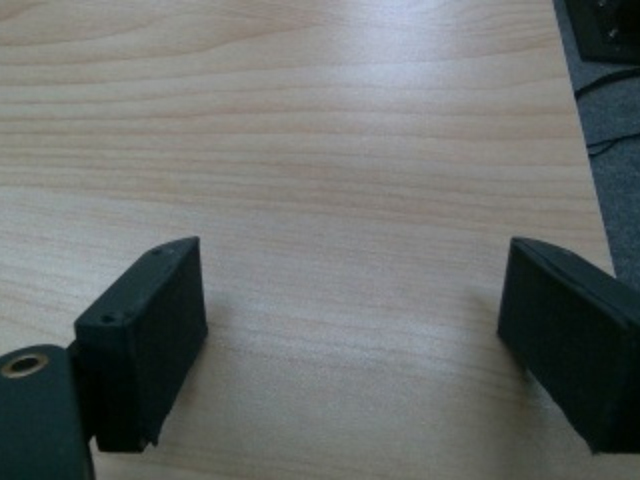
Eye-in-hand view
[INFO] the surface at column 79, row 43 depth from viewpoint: 15.8 centimeters
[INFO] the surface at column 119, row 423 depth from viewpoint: 6.5 centimeters
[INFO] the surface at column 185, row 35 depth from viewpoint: 16.0 centimeters
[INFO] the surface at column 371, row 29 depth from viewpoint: 16.3 centimeters
